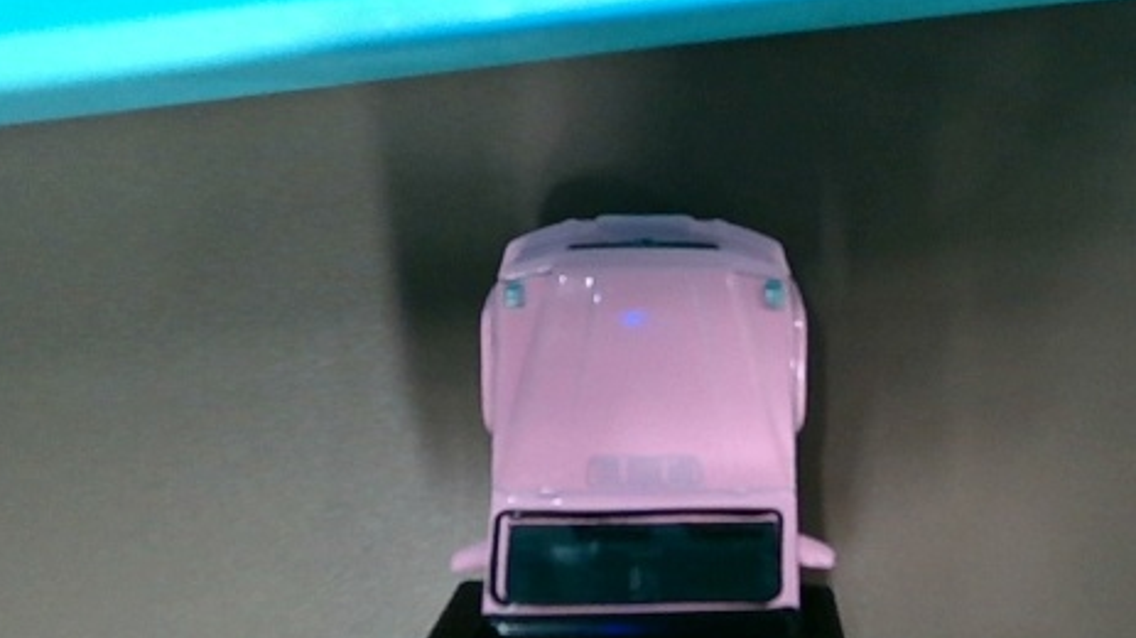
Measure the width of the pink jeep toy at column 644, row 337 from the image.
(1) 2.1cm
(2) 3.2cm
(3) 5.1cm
3
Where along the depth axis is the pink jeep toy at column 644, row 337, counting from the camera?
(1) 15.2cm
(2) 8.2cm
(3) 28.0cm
1
